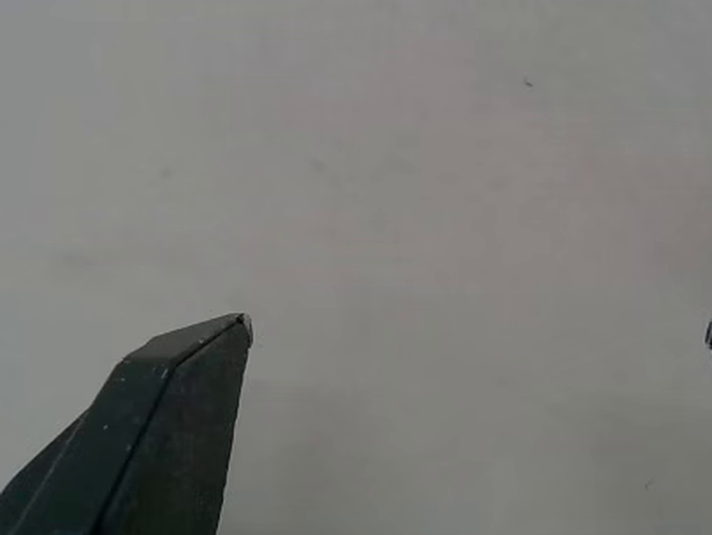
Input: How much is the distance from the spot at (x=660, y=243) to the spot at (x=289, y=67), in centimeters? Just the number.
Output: 10.5
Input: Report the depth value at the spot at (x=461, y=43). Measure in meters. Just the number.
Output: 0.199
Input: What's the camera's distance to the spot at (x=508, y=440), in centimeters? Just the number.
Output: 11.7
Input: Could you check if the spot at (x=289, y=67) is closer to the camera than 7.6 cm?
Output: no
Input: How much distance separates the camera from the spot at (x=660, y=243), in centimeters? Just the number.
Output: 15.1
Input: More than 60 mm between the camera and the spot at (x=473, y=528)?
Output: yes
